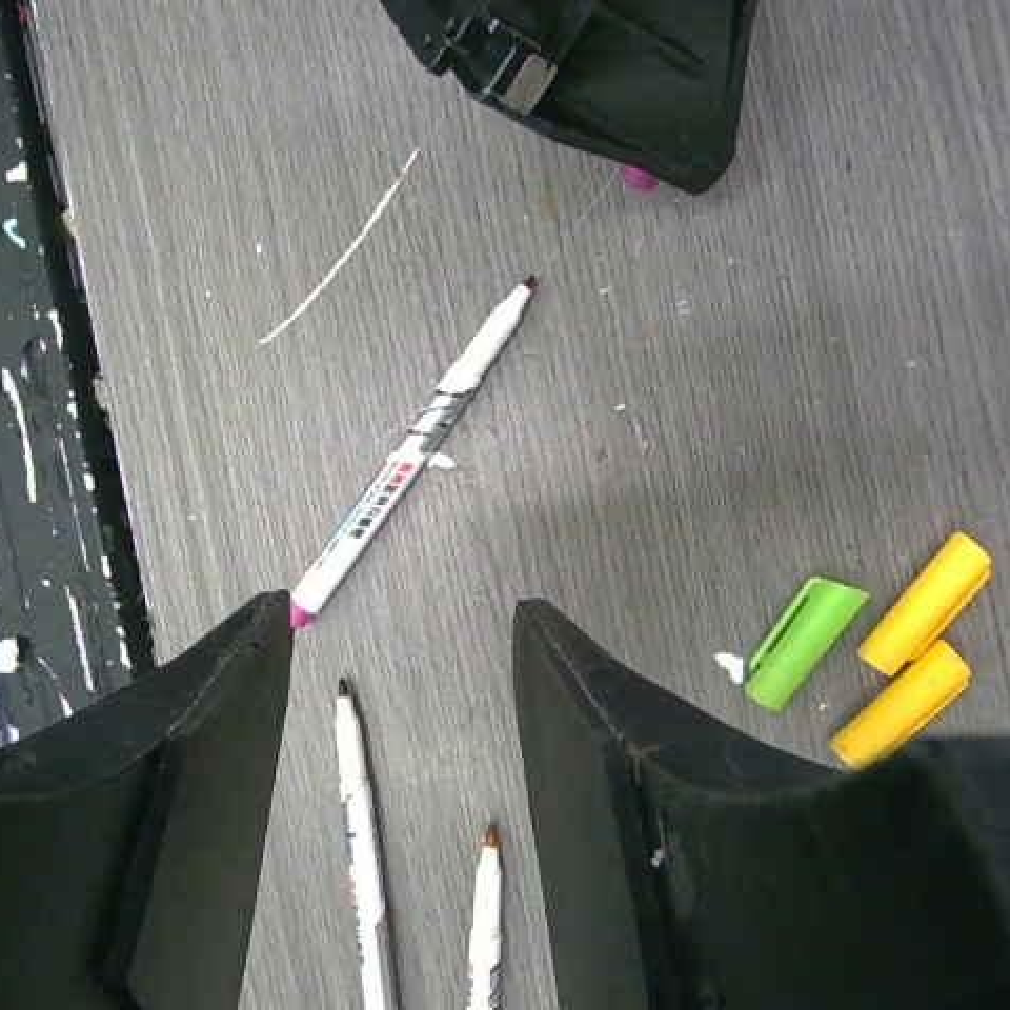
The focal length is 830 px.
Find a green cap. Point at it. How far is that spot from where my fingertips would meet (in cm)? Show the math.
Where the fingertips would meet: pixel (399, 613), depth ≈ 14.9 cm
Green cap: pixel (827, 604), depth ≈ 22.6 cm
Ahead = object depth - fingertip depth = 22.6 - 14.9 = 7.7 cm
Right of the fingertips ≈ 11.7 cm
Down from the fingertips ≈ 0.7 cm
Straight-line distance = sqrt(ahead^2 + right^2 + down^2) = sqrt(7.7^2 + 11.7^2 + 0.7^2) = 14.0 cm
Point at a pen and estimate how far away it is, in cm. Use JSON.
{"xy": [461, 377], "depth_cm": 25.0}
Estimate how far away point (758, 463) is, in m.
0.237
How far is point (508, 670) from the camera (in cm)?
26.1
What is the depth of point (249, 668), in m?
0.110
